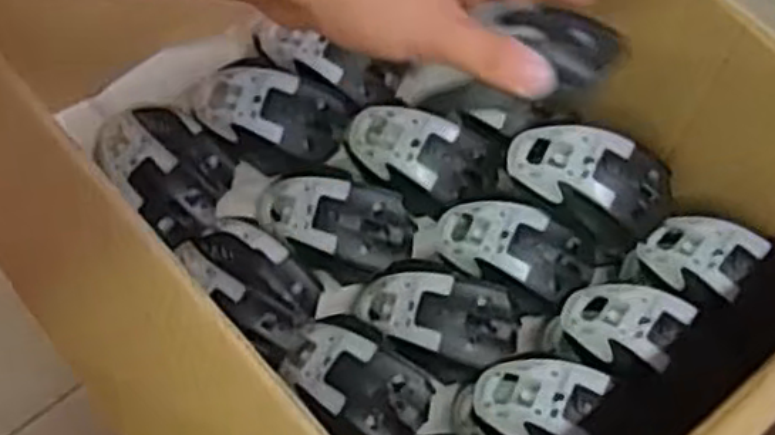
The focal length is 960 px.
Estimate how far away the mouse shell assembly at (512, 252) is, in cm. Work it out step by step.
Endpoints: (439, 217), (592, 276)
True size ≈ 12.0 cm
Size in the image = sqrt((592 - 439)^2 + (276 - 217)^2) = 164 px
Distance = focal length * true size / size in the image = 960 * 12.0 / 164 = 70.2 cm
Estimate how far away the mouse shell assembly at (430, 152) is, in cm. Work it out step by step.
Endpoints: (345, 134), (496, 184)
True size ≈ 12.2 cm
Size in the image = sqrt((496 - 345)^2 + (184 - 134)^2) = 159 px
Distance = focal length * true size / size in the image = 960 * 12.2 / 159 = 73.7 cm
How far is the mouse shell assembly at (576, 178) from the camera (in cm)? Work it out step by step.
Endpoints: (521, 132), (662, 218)
True size ≈ 11.8 cm
Size in the image = sqrt((662 - 521)^2 + (218 - 132)^2) = 165 px
Distance = focal length * true size / size in the image = 960 * 11.8 / 165 = 68.7 cm
